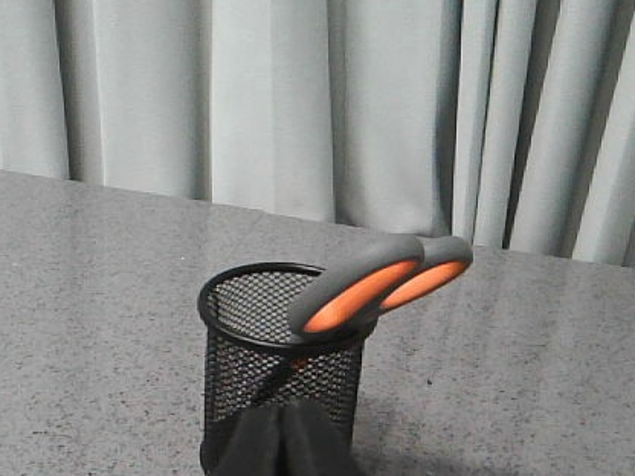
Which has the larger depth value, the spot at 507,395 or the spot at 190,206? spot at 190,206
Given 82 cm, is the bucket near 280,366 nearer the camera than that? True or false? true
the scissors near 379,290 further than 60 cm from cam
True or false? false
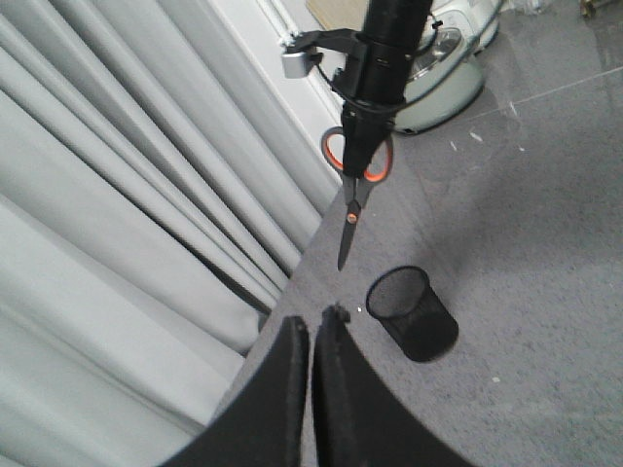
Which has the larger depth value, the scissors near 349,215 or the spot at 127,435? spot at 127,435
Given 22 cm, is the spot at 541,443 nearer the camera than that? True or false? false
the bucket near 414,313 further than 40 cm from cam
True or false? true
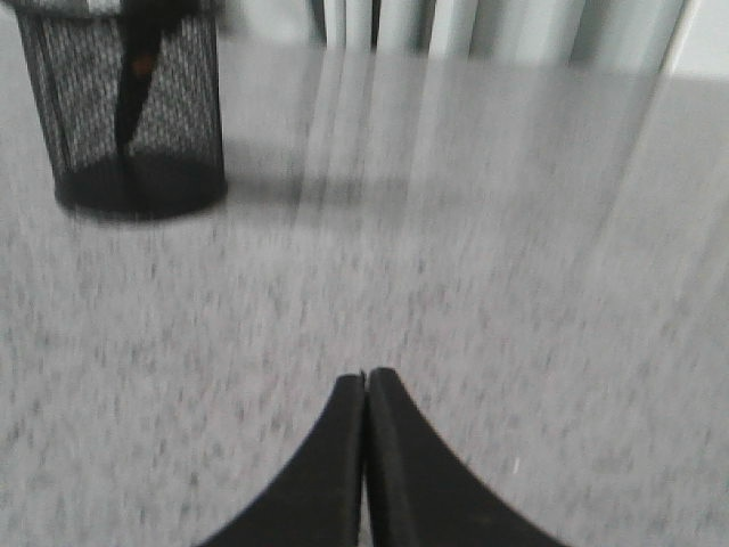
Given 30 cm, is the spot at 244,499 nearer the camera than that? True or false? true
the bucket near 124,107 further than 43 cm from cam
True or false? false
